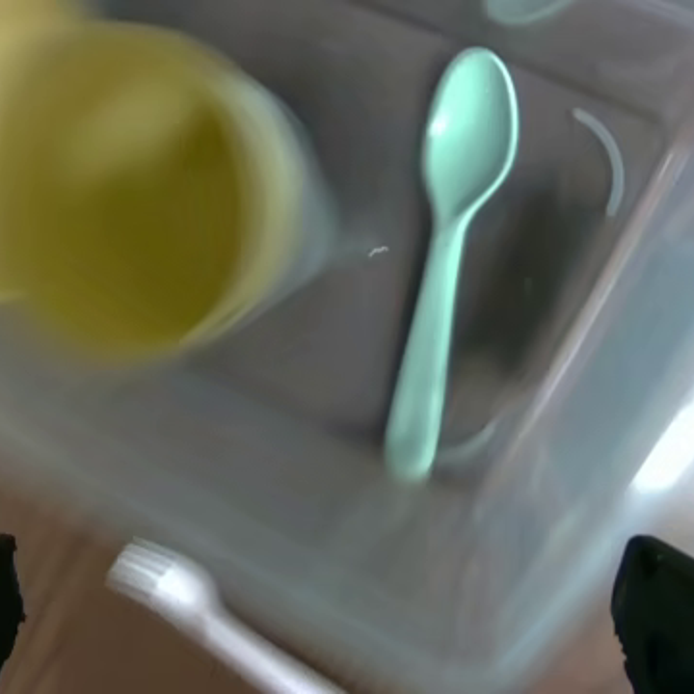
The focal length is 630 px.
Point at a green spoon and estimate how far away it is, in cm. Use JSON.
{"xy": [477, 118], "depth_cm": 22.3}
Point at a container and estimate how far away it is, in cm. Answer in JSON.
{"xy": [428, 581], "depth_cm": 27.8}
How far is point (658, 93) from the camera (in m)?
0.211
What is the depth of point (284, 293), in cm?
26.5
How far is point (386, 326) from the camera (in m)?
0.256
